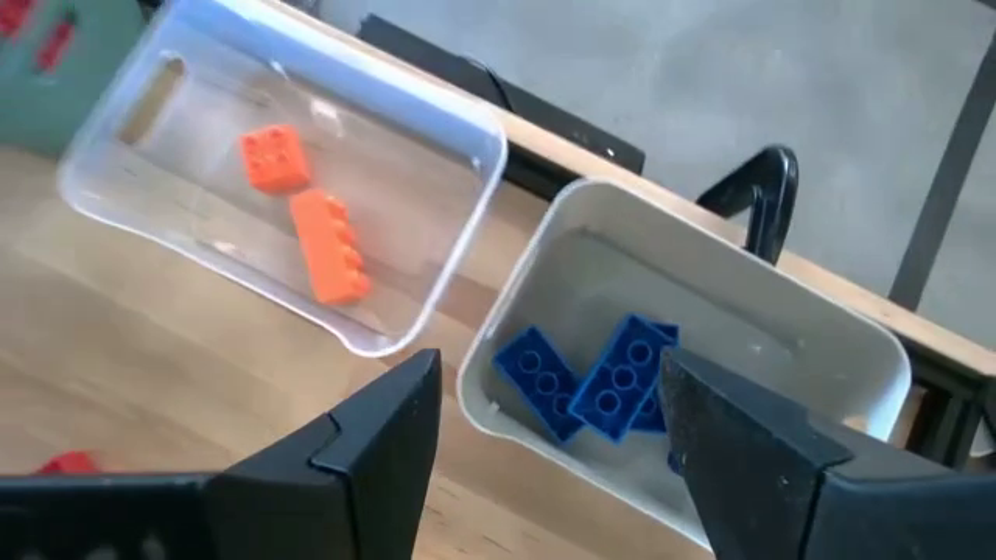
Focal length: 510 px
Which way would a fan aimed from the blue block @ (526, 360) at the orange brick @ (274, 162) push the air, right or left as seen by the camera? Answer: Left.
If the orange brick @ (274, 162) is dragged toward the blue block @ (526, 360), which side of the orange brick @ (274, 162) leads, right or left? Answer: Right.
